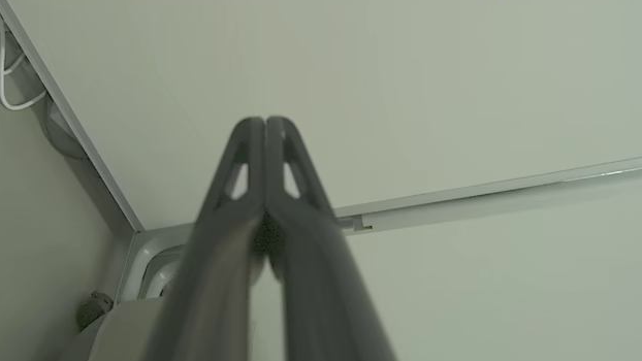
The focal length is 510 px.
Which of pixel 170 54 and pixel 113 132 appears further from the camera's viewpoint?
pixel 113 132

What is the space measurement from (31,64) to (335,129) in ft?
1.735

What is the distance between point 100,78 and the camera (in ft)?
2.446

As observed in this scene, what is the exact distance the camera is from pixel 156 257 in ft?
3.281

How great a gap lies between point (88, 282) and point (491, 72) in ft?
2.514

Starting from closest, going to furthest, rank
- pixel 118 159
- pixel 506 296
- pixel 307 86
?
pixel 307 86 → pixel 118 159 → pixel 506 296

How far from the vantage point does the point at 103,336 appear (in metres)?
0.716

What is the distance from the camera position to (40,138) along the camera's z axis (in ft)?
2.669

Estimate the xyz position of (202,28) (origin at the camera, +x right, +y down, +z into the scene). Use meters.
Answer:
(-0.168, -0.218, 0.693)

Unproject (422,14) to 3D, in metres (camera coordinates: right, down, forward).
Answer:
(0.144, -0.231, 0.692)

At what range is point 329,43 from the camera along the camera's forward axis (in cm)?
71.7

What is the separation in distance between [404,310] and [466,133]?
18.44 inches

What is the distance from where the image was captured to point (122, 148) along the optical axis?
0.839m

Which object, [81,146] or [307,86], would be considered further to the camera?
[81,146]

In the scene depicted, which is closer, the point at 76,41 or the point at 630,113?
the point at 76,41

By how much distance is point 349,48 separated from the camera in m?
0.725

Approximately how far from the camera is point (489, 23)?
0.704 m

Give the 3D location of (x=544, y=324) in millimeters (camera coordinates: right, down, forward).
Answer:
(475, 301, 1169)

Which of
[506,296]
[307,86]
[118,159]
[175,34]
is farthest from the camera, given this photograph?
[506,296]

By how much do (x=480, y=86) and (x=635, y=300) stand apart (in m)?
0.637

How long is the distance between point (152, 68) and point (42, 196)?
28.6 cm

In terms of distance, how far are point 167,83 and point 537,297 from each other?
2.802 feet

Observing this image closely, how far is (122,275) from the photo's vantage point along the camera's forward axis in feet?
3.058
